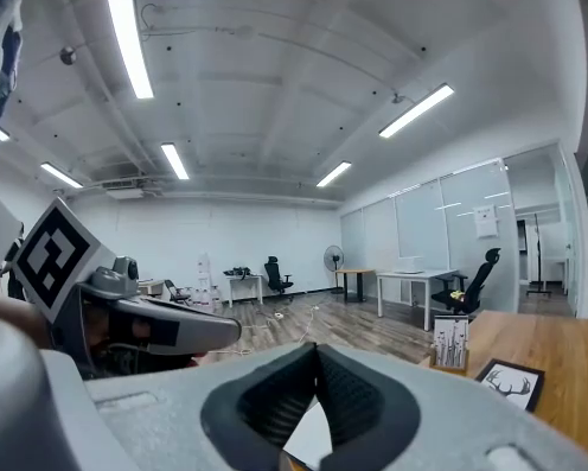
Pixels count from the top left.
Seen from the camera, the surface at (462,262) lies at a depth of 86.2 inches.
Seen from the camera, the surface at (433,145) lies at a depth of 107.8 inches.
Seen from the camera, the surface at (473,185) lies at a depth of 81.8 inches.
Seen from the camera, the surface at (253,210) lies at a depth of 204.1 inches.
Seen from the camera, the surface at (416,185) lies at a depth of 124.3 inches.
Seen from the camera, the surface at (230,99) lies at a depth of 108.7 inches.
